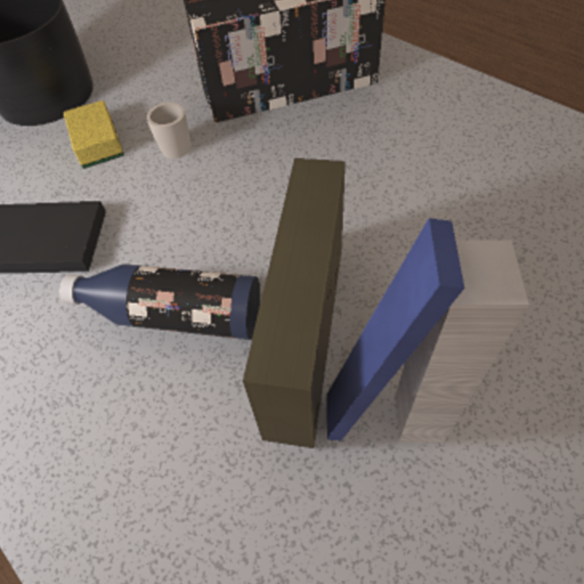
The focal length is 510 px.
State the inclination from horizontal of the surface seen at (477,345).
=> 90°
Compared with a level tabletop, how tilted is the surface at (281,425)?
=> 90°
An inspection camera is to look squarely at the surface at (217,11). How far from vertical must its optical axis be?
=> 0°
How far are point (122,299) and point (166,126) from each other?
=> 0.249 m
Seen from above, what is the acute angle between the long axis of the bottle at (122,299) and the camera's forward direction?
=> 77°
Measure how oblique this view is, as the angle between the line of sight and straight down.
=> 34°
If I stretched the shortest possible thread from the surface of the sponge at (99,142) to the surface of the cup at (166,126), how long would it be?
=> 0.047 m
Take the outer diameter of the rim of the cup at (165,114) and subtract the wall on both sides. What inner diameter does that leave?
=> 0.039 m
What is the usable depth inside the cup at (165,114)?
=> 0.047 m
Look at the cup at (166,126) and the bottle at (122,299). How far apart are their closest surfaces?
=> 0.197 m
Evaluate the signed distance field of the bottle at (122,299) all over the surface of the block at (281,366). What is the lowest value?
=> 0.028 m
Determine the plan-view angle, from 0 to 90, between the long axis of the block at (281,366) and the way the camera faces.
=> 14°
